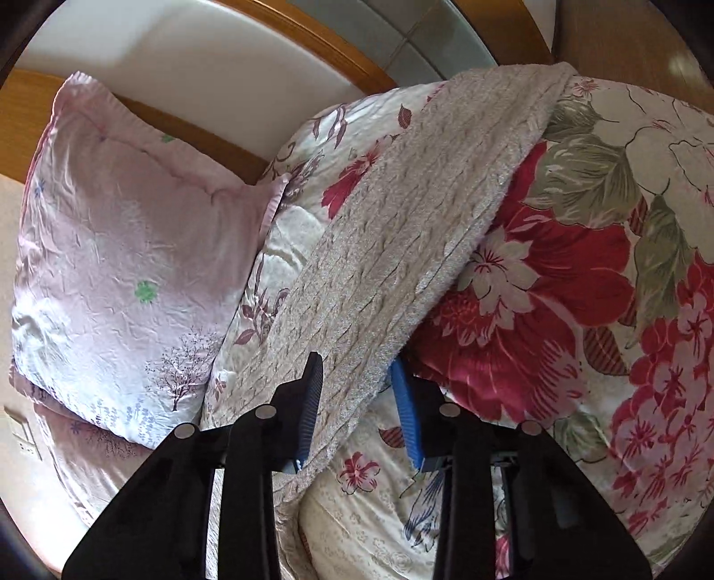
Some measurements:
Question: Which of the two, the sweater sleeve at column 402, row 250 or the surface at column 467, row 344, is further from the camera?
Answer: the sweater sleeve at column 402, row 250

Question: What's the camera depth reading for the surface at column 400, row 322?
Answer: 5 inches

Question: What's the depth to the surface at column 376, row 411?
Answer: 5 inches

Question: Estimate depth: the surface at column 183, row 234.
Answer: 9 inches

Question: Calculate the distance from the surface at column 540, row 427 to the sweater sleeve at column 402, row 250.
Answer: 4 inches

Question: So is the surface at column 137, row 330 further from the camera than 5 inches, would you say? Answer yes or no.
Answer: yes

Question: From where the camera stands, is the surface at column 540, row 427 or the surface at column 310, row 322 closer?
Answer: the surface at column 540, row 427

